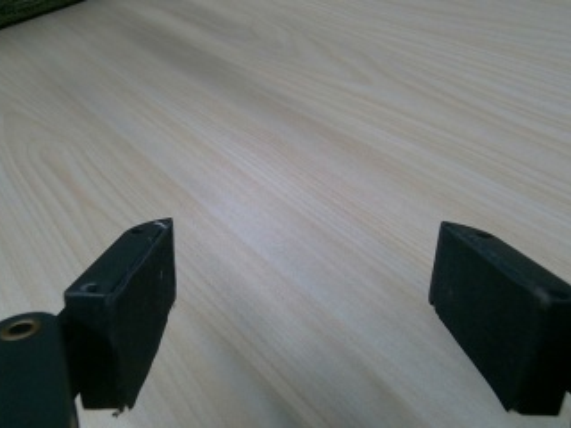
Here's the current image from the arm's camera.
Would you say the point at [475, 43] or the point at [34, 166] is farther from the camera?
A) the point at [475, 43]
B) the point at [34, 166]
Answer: A
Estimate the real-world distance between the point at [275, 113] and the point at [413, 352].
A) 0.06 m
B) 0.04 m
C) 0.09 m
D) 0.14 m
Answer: D
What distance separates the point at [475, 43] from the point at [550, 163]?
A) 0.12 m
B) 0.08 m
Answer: A
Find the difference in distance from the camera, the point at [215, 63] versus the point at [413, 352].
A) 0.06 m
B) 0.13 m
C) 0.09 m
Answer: B
